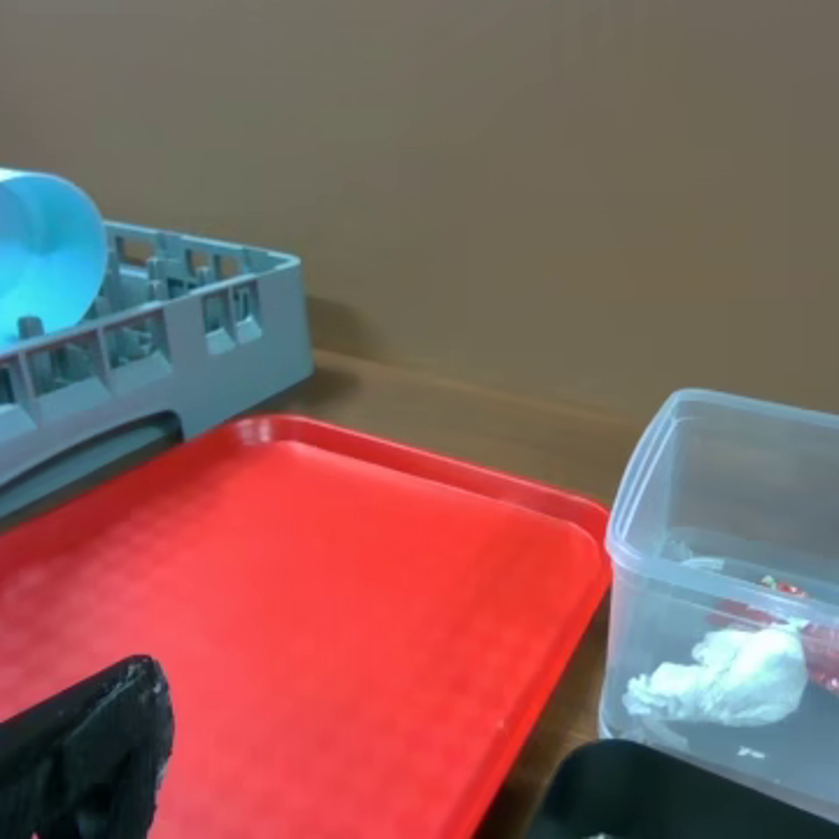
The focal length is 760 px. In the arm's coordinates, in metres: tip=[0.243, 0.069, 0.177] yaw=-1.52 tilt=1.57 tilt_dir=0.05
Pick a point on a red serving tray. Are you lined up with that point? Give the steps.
Red serving tray: at (350, 581)
Where the gripper would land if lowered straight down: below the image
Gap right in the image ~ -0.083 m
Gap up in the image ~ 0.258 m
Image right, in the arm's axes = (cos(yaw), sin(yaw)) = (cos(-1.52), sin(-1.52)) = (0.051, -0.999)
Image up, in the arm's axes = (-sin(yaw), cos(yaw)) = (0.999, 0.051)
Move = gap right * image right + gap up * image up = -0.083 * (0.051, -0.999) + 0.258 * (0.999, 0.051) = (0.254, 0.096) m
New position = tip + move = (0.243, 0.069) + (0.254, 0.096) = (0.497, 0.165) m
Length of the move = sqrt(0.254**2 + 0.096**2) = 0.272 m
Lined up (within 0.02 m)? 0.272 >= 0.02, so no
